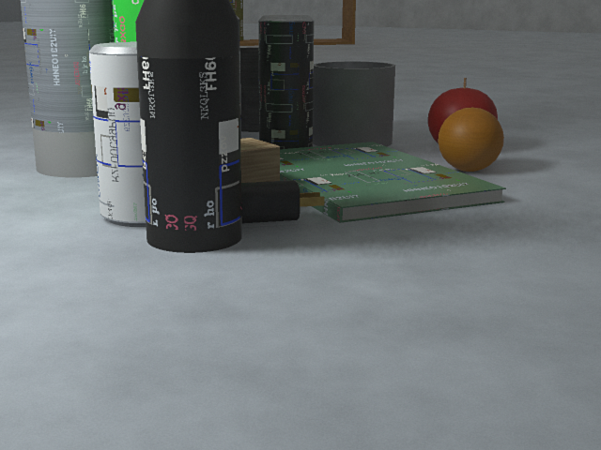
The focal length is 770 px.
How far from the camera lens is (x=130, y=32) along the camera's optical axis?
594 millimetres

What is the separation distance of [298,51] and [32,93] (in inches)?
9.60

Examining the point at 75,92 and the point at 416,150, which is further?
the point at 416,150

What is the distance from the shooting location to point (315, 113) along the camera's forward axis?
81.1cm

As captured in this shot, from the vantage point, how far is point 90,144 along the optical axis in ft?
2.193

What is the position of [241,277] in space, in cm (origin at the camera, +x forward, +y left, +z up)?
(44.1, 3.4, -3.0)

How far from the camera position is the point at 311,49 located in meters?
0.737

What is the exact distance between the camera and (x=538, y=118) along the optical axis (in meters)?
0.995

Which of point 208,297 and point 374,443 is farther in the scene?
point 208,297

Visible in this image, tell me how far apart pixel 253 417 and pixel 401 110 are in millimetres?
816

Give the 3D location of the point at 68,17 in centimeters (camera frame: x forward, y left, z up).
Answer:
(63.4, 19.3, 17.3)

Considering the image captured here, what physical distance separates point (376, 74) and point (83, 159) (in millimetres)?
302

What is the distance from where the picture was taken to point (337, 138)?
79.6 centimetres

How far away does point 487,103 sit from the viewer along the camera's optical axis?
2.503 ft

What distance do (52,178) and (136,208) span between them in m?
0.182

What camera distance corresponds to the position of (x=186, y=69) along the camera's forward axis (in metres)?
0.448

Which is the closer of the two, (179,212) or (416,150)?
(179,212)
